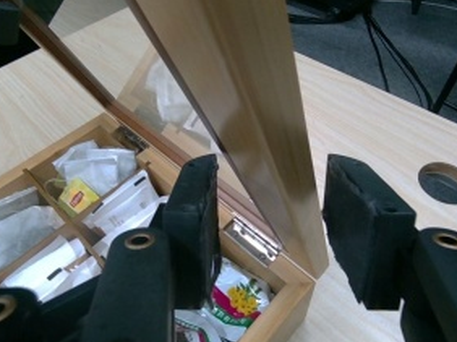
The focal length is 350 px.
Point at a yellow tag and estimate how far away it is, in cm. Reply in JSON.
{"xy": [78, 196], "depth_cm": 27.0}
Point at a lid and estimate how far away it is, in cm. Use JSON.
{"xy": [209, 10], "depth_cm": 5.0}
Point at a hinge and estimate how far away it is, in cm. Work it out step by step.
Location: (251, 240)
Edge pixels: (231, 223), (274, 257)
Apparent size = √((274 − 231)² + (257 − 223)²) = 55 px
Physical size ≈ 3.6 cm
Depth = focal length × physical size ÷ apparent size = 350 × 3.6 ÷ 55 = 22.9 cm
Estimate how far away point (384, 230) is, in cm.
7.1
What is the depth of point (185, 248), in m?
0.073
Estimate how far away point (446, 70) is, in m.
1.412
